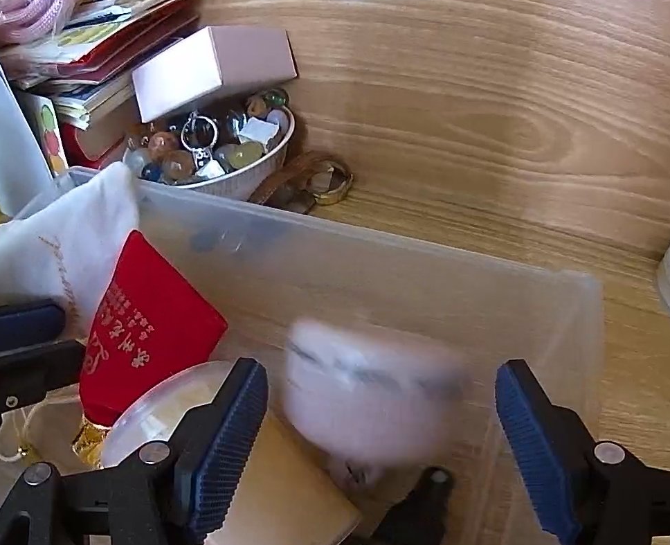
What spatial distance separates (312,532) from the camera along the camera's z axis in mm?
100

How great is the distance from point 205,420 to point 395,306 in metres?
0.094

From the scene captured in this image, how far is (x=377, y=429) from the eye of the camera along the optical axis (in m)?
0.116

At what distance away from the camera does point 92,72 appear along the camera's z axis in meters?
0.192

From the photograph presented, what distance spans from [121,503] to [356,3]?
247 millimetres

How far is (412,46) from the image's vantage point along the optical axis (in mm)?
214

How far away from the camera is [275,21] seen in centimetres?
23.4

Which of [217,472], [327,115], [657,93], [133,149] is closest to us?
[217,472]

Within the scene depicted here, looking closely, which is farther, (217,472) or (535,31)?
(535,31)

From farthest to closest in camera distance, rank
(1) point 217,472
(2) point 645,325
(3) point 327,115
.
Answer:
1. (3) point 327,115
2. (2) point 645,325
3. (1) point 217,472

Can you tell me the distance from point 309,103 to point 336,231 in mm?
152

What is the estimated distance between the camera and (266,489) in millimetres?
105

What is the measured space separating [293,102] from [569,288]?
8.41 inches

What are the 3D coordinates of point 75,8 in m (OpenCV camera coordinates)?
(-0.168, -0.161, 0.194)

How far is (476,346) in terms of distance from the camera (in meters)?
0.165

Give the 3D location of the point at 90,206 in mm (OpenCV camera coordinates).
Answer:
(-105, -27, 160)

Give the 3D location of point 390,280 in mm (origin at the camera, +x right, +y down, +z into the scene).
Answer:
(20, 3, 156)

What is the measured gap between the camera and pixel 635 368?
180 millimetres

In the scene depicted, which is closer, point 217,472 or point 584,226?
point 217,472

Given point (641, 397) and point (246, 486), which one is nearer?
point (246, 486)

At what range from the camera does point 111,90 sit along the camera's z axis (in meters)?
0.212

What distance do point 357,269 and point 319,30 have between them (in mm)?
161

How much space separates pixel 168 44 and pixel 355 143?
0.145 metres
